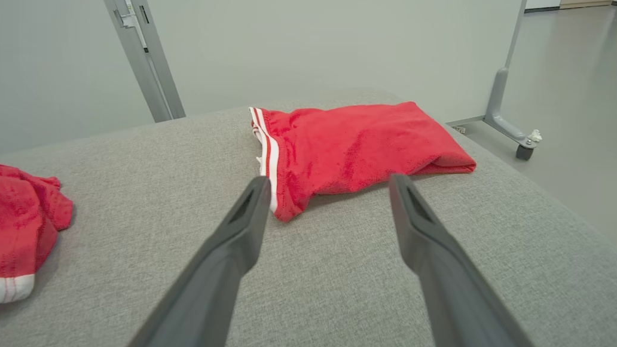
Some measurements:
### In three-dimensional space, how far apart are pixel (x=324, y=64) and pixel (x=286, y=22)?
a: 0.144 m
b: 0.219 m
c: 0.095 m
a: 0.144 m

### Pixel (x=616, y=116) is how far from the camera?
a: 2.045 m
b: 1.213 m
b: 1.213 m

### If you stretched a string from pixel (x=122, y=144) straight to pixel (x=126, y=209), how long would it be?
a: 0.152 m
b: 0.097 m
a: 0.152 m

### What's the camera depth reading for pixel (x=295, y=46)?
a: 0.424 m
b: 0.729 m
b: 0.729 m

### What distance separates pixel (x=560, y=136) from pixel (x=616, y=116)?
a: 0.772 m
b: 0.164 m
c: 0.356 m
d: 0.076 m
c: 0.356 m

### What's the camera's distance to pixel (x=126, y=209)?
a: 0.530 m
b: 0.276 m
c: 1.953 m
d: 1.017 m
b: 0.276 m

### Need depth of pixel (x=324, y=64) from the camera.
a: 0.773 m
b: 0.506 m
a: 0.773 m

